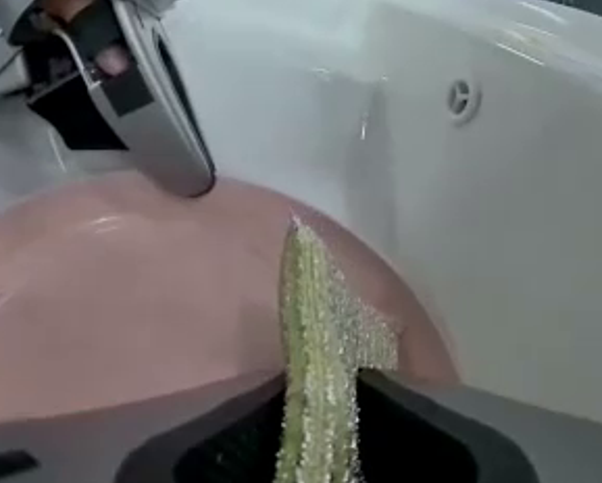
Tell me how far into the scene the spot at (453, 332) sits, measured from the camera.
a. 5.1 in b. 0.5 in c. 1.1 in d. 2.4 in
a.
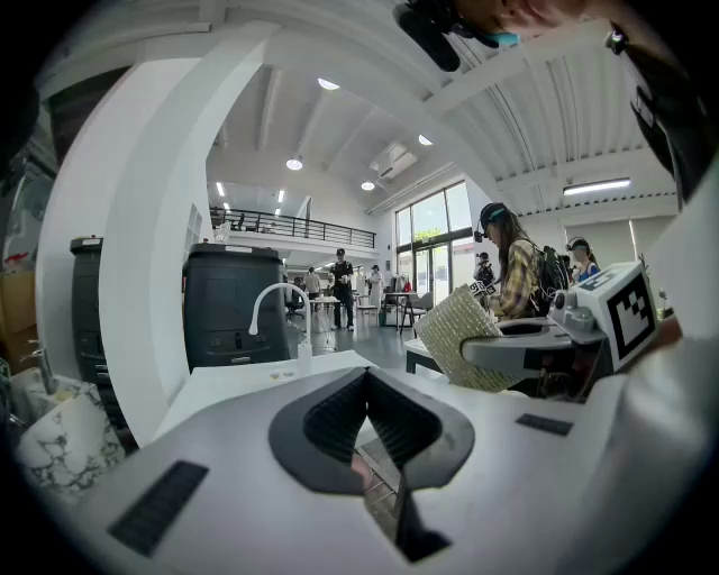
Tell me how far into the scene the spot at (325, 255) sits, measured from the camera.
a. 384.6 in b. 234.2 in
b.
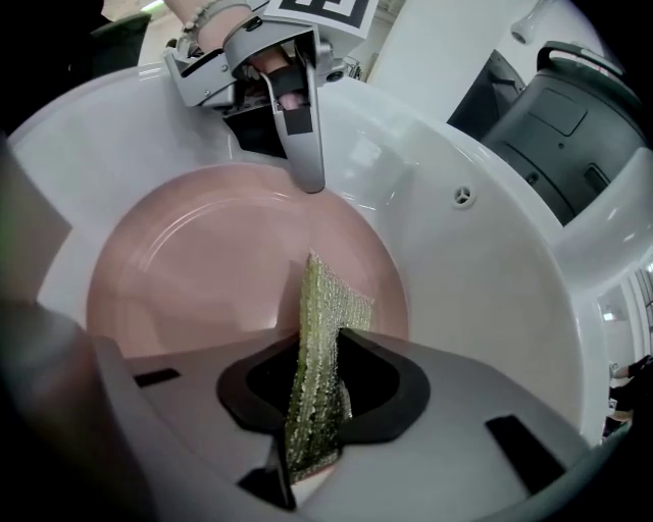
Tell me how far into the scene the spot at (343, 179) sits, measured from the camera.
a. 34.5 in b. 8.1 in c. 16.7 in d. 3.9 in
b.
